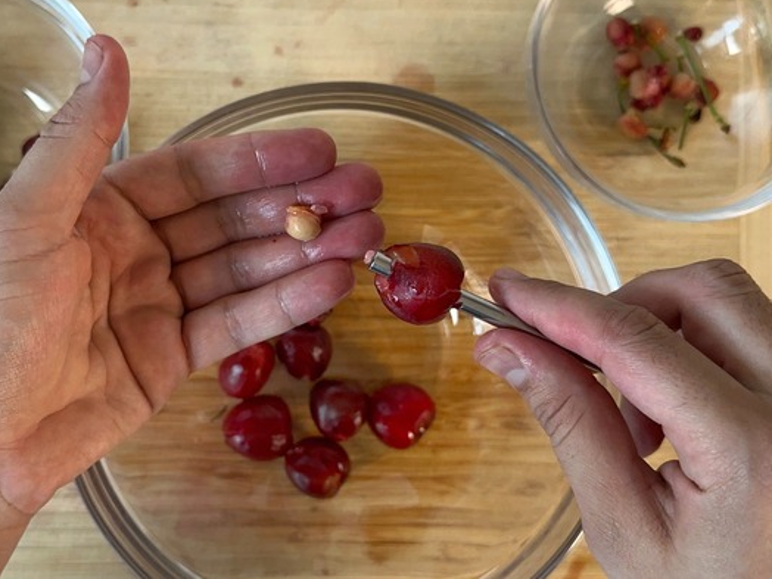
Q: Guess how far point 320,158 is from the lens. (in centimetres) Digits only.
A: 42
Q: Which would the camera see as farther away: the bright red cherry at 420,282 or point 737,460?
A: bright red cherry at 420,282
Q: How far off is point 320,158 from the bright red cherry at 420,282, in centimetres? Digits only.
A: 7
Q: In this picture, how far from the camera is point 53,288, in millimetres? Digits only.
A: 362
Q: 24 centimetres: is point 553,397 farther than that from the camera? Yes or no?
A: yes
